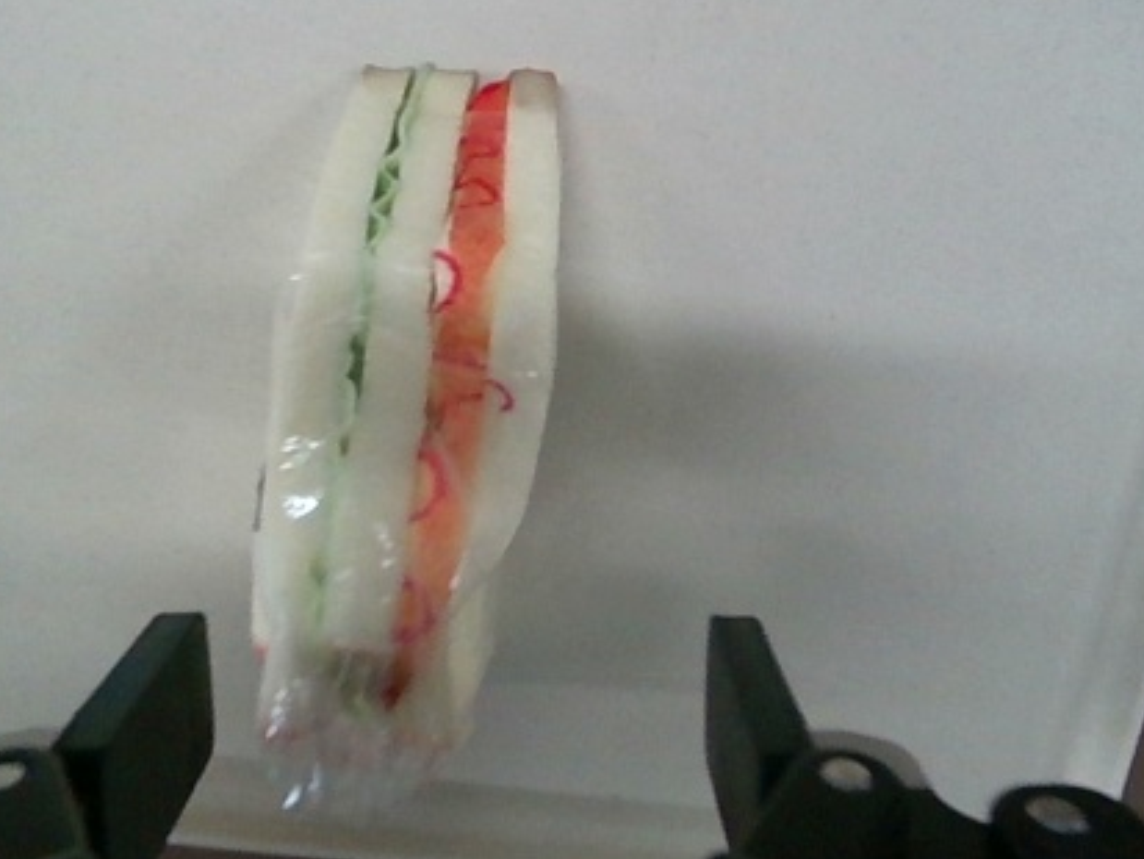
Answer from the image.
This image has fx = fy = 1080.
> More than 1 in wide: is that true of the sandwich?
yes
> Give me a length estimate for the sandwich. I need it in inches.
5.8
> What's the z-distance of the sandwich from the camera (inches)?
7.4
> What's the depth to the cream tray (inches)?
10.5
